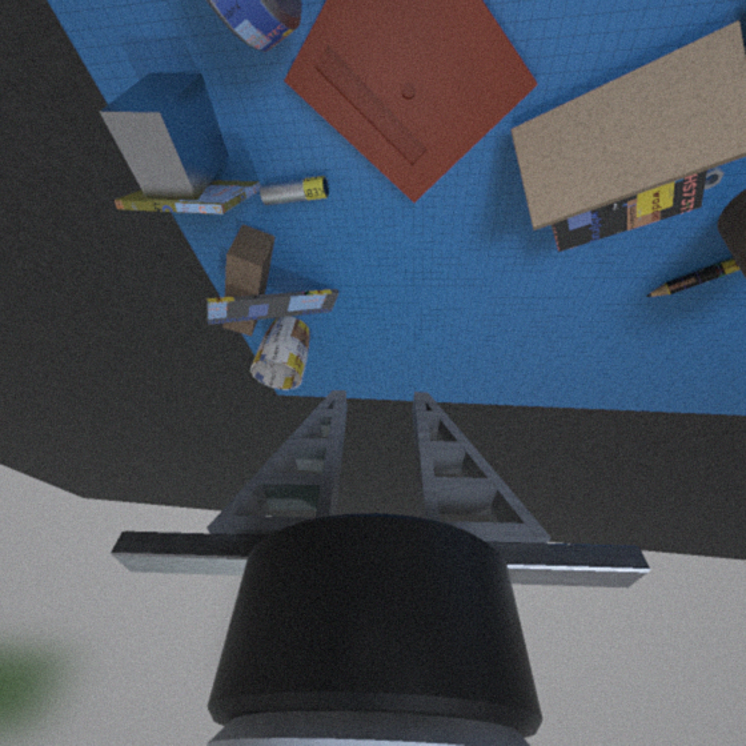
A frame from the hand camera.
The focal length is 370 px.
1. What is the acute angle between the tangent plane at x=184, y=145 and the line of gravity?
Approx. 0 degrees.
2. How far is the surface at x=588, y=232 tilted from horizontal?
Approx. 0 degrees.
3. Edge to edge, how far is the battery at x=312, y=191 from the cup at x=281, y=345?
Approx. 18.8 centimeters.
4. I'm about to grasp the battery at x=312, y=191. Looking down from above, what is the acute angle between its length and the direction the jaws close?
Approx. 10 degrees.
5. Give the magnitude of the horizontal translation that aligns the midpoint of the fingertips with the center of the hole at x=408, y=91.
Approx. 0.7 centimeters.
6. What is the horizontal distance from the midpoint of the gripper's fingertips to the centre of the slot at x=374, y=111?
Approx. 4.0 centimeters.
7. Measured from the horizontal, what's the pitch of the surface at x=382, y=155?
Approx. 0 degrees.
